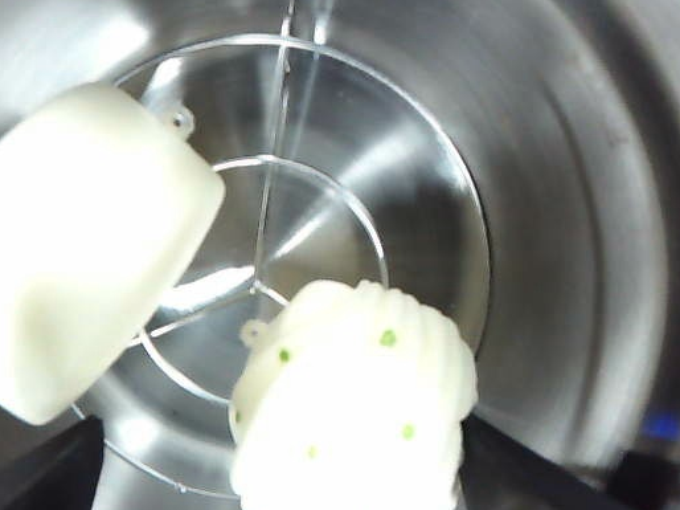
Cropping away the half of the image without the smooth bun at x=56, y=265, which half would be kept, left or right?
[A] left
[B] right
A
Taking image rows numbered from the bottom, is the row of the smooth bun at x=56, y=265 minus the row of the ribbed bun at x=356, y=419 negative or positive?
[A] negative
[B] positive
B
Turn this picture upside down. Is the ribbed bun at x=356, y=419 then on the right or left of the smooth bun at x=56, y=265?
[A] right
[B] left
B
